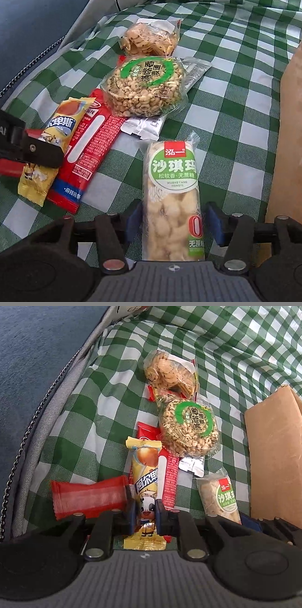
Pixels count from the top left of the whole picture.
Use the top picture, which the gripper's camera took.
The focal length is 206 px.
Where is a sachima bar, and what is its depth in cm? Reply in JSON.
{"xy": [172, 192], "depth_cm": 13.2}
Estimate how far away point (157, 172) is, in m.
0.14
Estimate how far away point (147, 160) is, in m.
0.14
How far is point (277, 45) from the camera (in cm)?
32.4
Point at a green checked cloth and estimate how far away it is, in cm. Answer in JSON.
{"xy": [234, 104], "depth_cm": 23.7}
